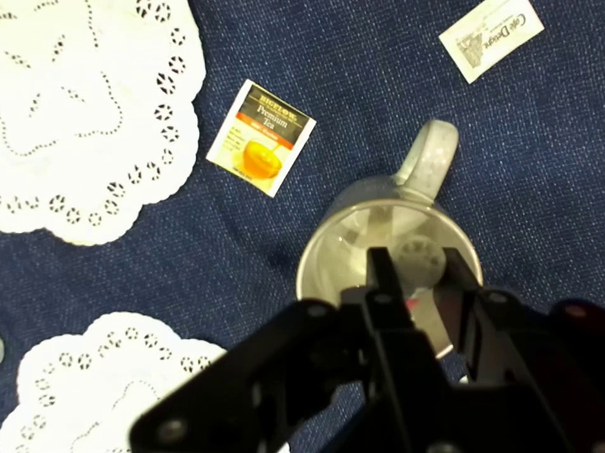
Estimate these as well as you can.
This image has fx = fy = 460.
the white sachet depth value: 0.303 m
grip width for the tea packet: 0.057 m
